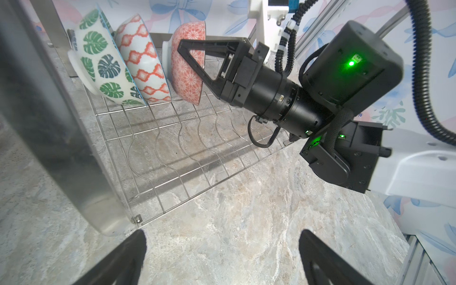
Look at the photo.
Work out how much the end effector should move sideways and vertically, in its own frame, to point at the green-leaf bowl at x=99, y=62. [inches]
left by 5.4 inches / up by 3.4 inches
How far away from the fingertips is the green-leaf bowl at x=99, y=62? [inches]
8.4 inches
